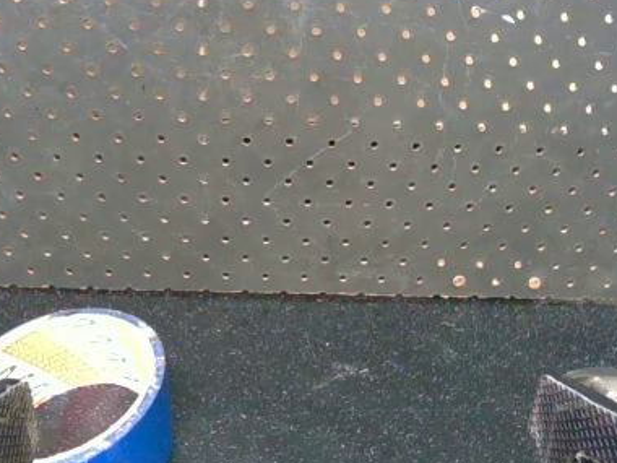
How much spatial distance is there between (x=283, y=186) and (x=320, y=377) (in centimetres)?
11.6

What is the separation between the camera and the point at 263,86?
30.5 cm

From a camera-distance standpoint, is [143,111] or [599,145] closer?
[143,111]

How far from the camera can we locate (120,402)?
276 millimetres

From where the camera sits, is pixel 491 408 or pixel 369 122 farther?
pixel 369 122

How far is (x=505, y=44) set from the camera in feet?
0.996

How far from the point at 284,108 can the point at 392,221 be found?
0.098 m

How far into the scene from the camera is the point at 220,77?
302 millimetres

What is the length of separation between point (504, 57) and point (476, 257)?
0.409 ft

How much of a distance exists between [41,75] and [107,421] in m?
0.196

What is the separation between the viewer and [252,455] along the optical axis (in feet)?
0.834

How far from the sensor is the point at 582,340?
1.105 ft

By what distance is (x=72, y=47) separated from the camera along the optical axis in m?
0.293

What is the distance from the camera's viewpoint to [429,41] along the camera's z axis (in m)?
0.300

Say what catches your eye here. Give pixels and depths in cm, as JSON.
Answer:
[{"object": "pegboard", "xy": [304, 121], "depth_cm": 31.3}, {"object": "black table", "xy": [353, 389], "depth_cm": 29.4}, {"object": "blue tape roll", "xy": [64, 400], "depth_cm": 27.3}]

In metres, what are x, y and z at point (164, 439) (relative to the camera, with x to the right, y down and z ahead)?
(-0.066, 0.095, 0.242)

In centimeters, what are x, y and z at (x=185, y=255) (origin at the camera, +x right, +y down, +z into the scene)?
(-8.0, 1.6, 34.3)

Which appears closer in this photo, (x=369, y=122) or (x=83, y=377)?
(x=83, y=377)
